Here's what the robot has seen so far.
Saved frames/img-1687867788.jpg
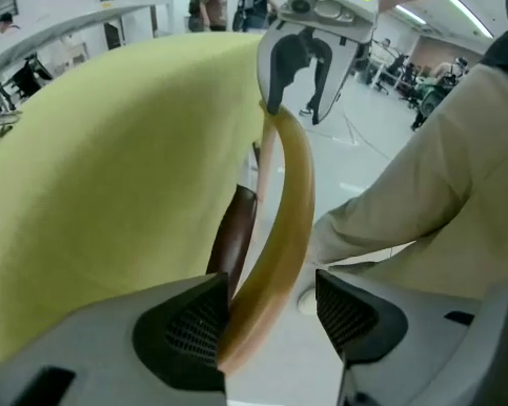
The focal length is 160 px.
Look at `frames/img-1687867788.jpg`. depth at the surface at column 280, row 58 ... 14.6 centimeters.
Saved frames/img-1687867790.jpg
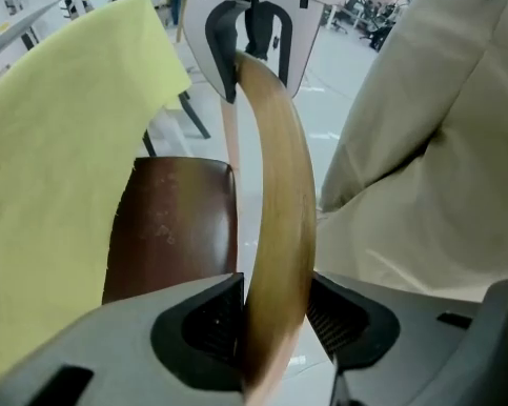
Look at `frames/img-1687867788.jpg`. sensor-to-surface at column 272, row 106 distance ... 16.9 centimeters.
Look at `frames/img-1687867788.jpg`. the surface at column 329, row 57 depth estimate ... 11.2 centimeters.
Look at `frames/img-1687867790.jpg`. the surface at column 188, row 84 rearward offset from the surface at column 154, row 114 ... 8.6 centimeters.
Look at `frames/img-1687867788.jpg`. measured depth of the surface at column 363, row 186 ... 110.8 centimeters.
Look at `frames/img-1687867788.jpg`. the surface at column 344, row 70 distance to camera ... 11.4 centimeters.
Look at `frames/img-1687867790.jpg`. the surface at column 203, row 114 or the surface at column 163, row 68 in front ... The surface at column 163, row 68.
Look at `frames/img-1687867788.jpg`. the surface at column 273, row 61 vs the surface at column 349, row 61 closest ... The surface at column 349, row 61.
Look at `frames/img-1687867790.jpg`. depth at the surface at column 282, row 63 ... 11.0 centimeters.
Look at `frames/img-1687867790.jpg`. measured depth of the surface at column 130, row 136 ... 25.4 centimeters.
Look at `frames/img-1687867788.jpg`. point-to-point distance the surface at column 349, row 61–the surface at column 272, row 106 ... 9.7 centimeters.
